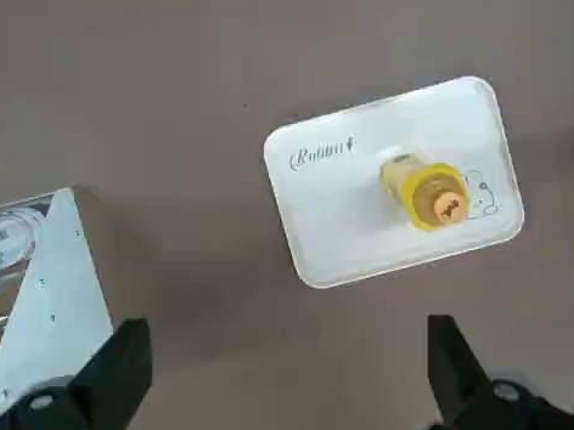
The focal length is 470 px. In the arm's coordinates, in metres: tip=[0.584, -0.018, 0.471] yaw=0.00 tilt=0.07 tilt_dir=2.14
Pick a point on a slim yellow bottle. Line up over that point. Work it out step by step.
Slim yellow bottle: pixel (432, 192)
Spot straight below the gripper: (327, 177)
Gap right in the picture ≈ 0.099 m
Gap up in the picture ≈ 0.006 m, after correcting for the viewing angle (in raw pixels, the point is below the landing spot)
Picture right, in the arm's axes = (cos(yaw), sin(yaw)) = (cos(0.00), sin(0.00)) = (1.000, 0.000)
Picture up, in the arm's axes = (-sin(yaw), cos(yaw)) = (0.000, 1.000)
Move = gap right × picture right + gap up × picture up = 0.099 × (1.000, 0.000) + 0.006 × (0.000, 1.000) = (0.099, 0.006) m
Goal = tip + move = (0.584, -0.018) + (0.099, 0.006) = (0.683, -0.012) m
Length of the move = √(0.099² + 0.006²) = 0.099 m
Lined up already (within 0.02 m)? 0.099 ≥ 0.02, so no
